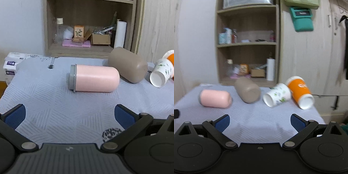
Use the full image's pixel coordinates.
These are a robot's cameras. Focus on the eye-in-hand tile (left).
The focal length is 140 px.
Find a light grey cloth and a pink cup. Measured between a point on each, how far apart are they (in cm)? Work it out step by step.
Light grey cloth: at (48, 99), depth ~ 30.8 cm
Pink cup: at (95, 79), depth ~ 31.1 cm
Gap across the image ~ 11.4 cm
Depth gap = 31.1 - 30.8 = 0.3 cm
Total distance = sqrt(gap across the image**2 + depth gap**2) = sqrt(11.4**2 + 0.3**2) = 11.4 cm
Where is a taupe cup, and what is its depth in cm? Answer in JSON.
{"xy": [127, 66], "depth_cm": 35.7}
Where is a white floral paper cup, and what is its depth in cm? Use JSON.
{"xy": [162, 75], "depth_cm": 33.1}
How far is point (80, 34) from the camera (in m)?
0.93
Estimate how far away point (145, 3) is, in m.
0.56
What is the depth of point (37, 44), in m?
1.16
